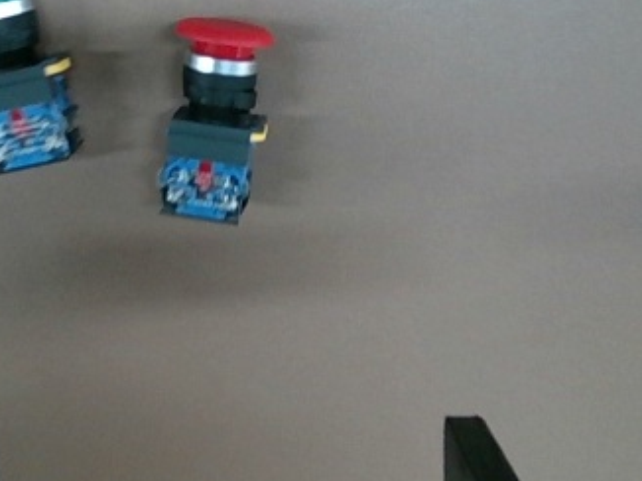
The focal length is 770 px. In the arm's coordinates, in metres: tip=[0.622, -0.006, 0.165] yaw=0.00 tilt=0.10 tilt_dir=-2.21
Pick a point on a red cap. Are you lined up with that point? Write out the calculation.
Red cap: at (215, 38)
Going straight down, the gripper lands at: (265, 213)
Offset right in the image ≈ -0.017 m
Offset up in the image ≈ 0.078 m
Image right, in the arm's axes = (cos(yaw), sin(yaw)) = (cos(0.00), sin(0.00)) = (1.000, 0.000)
Image up, in the arm's axes = (-sin(yaw), cos(yaw)) = (0.000, 1.000)
Move = offset right × image right + offset up × image up = -0.017 × (1.000, 0.000) + 0.078 × (0.000, 1.000) = (-0.017, 0.078) m
Target = tip + move = (0.622, -0.006) + (-0.017, 0.078) = (0.605, 0.072) m
Length of the move = √((-0.017)² + 0.078²) = 0.080 m
Lined up (within 0.02 m)? 0.080 ≥ 0.02, so no
